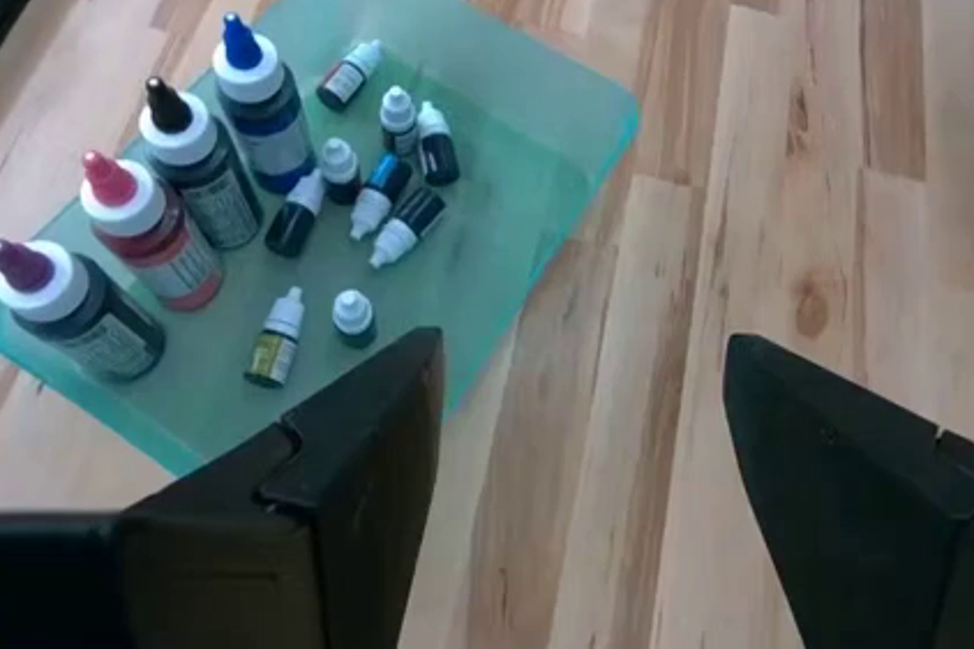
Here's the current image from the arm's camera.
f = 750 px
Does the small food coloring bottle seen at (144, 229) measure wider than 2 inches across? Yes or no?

no

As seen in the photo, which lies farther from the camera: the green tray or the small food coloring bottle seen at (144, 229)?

the green tray

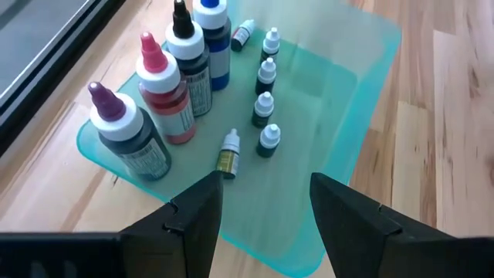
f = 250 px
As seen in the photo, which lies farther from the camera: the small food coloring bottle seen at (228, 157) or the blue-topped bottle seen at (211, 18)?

the small food coloring bottle

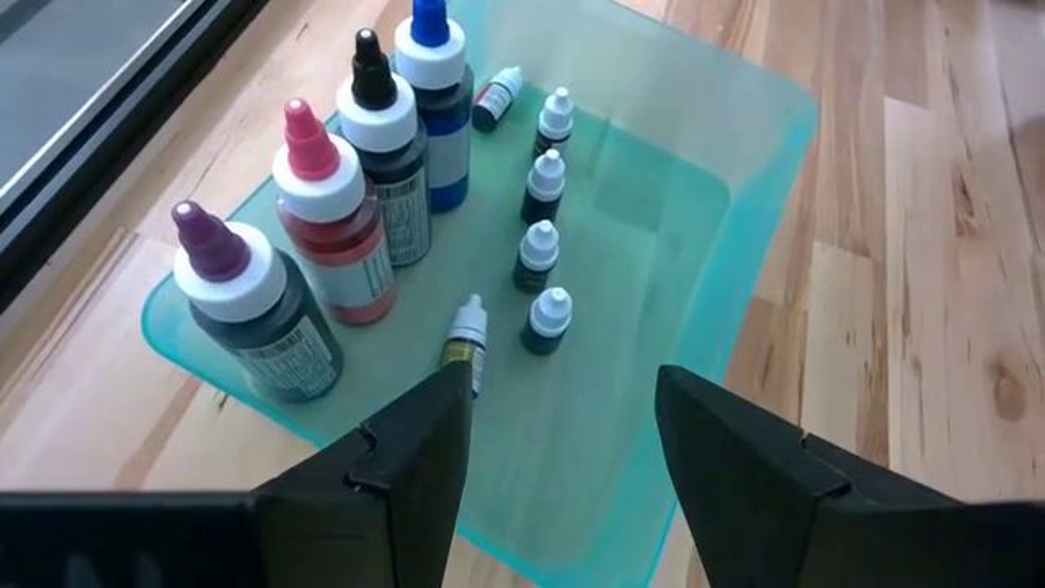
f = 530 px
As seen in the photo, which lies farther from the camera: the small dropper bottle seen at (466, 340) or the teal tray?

the teal tray

